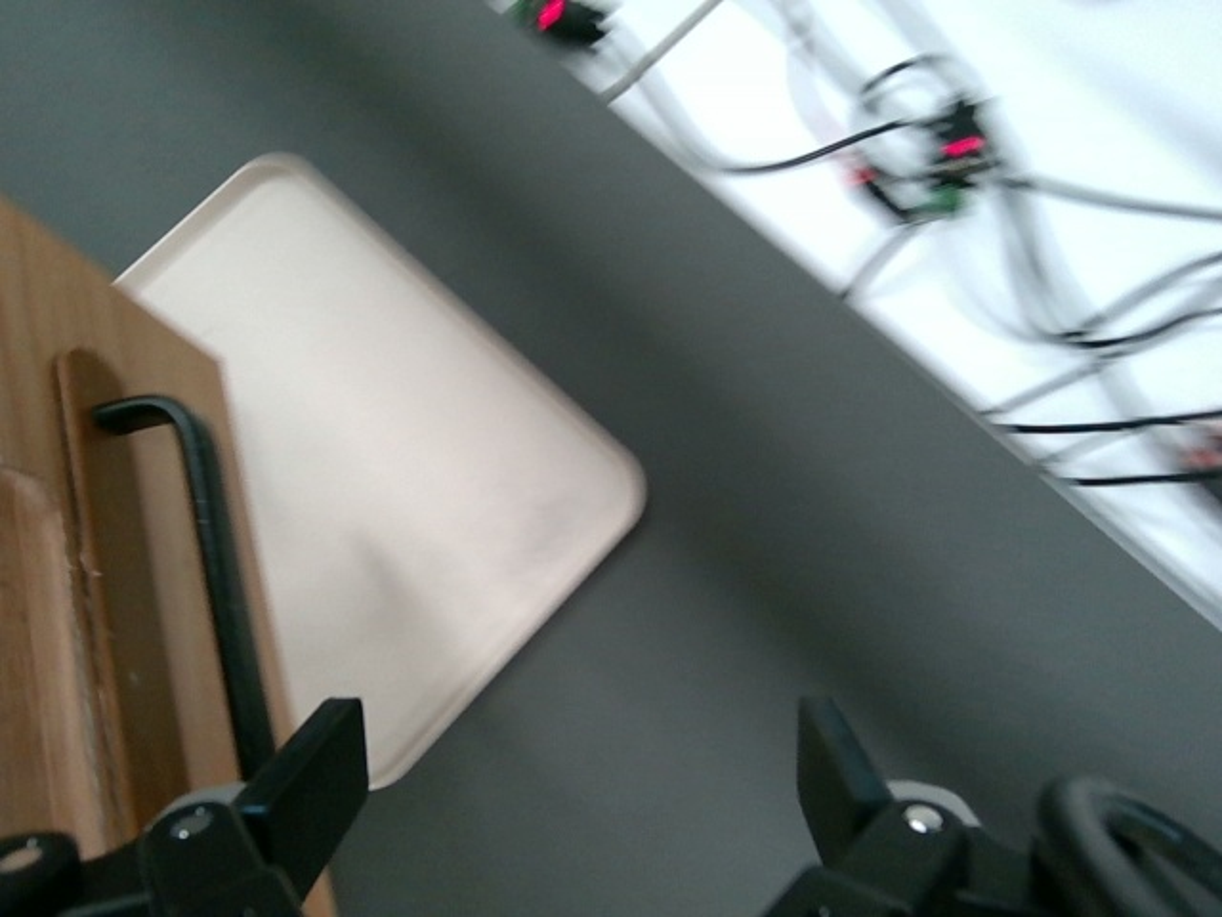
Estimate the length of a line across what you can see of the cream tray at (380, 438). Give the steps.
Actual span: about 38.8 cm
Edges: (122, 273), (525, 643)
Span in pixels = sqrt((525 - 122)^2 + (643 - 273)^2) = 547 px
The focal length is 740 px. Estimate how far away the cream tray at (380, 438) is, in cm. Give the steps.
Distance = focal length * actual span / span in pixels = 740 * 38.8 / 547 = 52.5 cm
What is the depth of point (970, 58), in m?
0.548
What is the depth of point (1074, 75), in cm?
54.4
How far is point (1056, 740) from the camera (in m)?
0.456
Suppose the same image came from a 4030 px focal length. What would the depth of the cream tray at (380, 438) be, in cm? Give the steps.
Distance = focal length * actual span / span in pixels = 4030 * 38.8 / 547 = 285.9 cm
